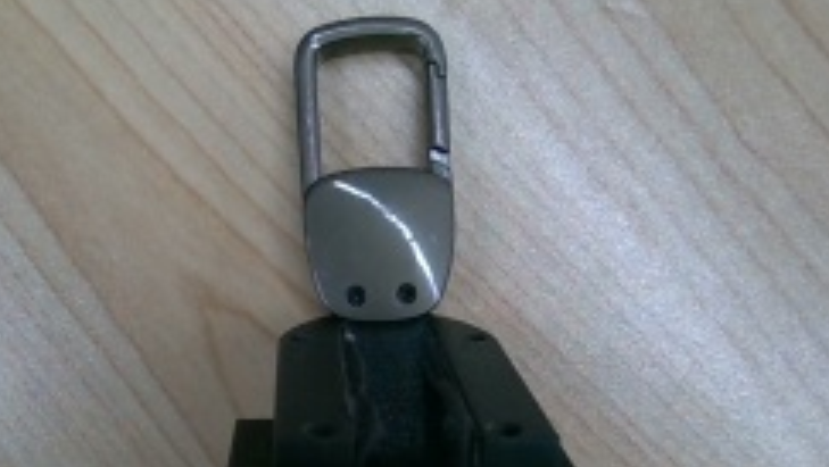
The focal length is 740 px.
Operator: How far should the jaws open to grab the silver key clip? (in centimeters)
Robot: 2 cm
Operator: I want to know how far the silver key clip is from the camera. (in centimeters)
Robot: 8 cm
